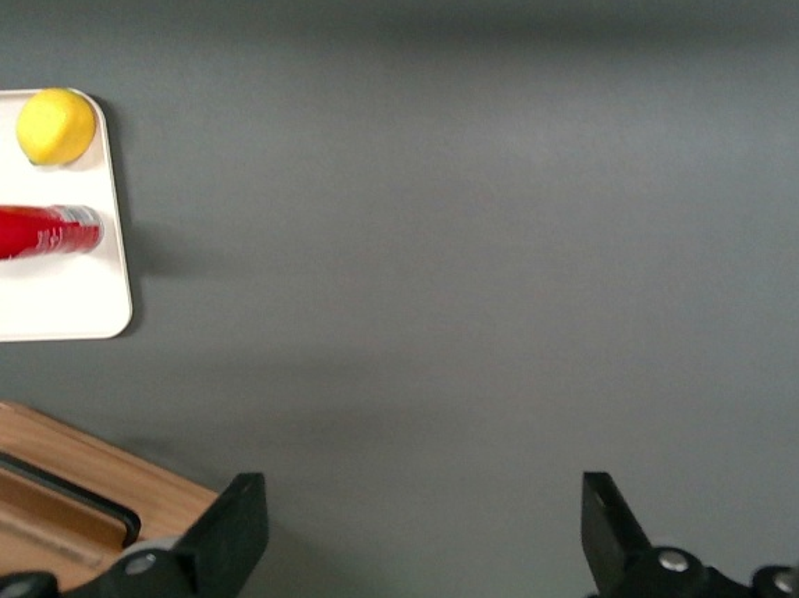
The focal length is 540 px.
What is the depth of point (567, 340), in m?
0.604
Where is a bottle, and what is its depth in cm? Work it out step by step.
Pixel: (60, 228)
Endpoints: (51, 207), (51, 252)
Apparent span = 252 - 207 = 45 px
Real span: about 4.5 cm
Distance = focal length * real span / apparent span = 540 * 4.5 / 45 = 54.0 cm
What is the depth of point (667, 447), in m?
0.624
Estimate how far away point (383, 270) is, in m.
0.591
